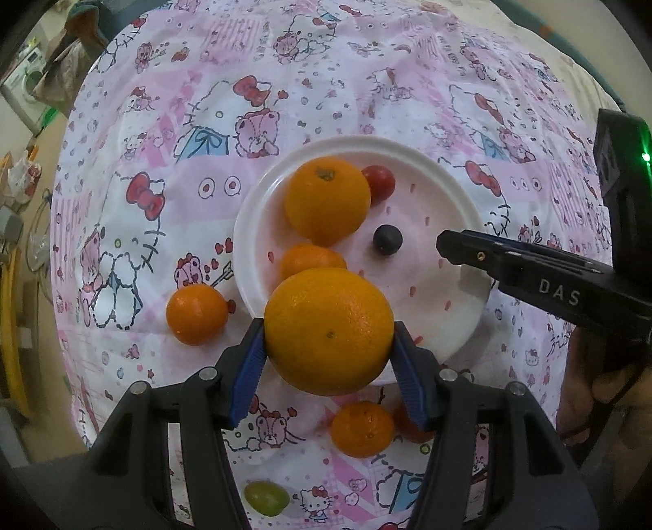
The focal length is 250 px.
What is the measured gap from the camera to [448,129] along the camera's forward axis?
0.238m

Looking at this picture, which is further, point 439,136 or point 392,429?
point 439,136

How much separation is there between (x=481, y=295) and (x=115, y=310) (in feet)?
0.943

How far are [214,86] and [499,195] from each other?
1.124ft

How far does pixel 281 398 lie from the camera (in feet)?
0.522

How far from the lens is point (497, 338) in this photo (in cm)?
17.4

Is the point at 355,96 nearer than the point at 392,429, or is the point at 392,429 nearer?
the point at 392,429

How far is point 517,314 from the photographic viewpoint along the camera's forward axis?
18.3 cm

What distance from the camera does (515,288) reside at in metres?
0.085

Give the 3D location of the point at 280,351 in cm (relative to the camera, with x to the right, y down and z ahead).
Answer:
(-1.9, 3.7, 9.8)

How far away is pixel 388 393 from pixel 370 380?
8.5 cm

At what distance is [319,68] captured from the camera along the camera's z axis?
0.755 ft

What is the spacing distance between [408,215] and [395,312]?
8.6cm

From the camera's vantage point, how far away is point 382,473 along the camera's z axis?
0.463ft

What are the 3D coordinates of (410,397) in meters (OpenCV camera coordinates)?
(0.029, 0.048, 0.076)

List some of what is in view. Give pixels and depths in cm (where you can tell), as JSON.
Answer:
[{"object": "green grape", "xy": [265, 498]}, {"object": "white plate", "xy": [456, 191], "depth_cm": 19.6}, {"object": "small red tomato", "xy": [379, 183], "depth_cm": 19.1}, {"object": "small mandarin", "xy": [311, 261]}]

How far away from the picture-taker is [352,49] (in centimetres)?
26.0

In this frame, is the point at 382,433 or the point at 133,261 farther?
the point at 133,261
